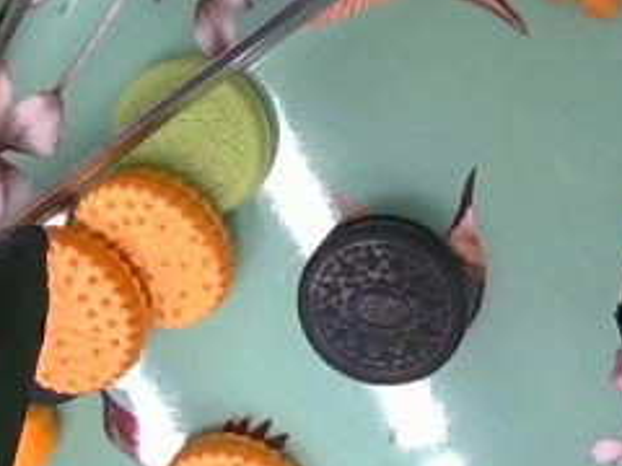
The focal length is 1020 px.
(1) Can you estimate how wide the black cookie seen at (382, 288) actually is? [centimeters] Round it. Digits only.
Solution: 4
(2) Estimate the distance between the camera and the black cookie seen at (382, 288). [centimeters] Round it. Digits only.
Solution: 27
